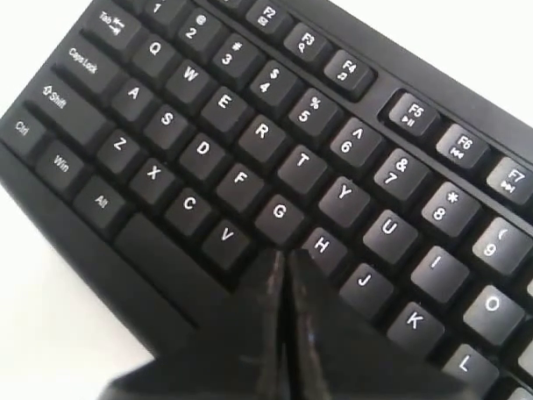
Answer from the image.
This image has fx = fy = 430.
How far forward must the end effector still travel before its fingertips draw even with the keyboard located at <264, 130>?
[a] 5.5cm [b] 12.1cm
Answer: a
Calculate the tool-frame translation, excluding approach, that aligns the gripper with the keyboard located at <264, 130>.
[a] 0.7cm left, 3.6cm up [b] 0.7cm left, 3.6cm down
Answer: a
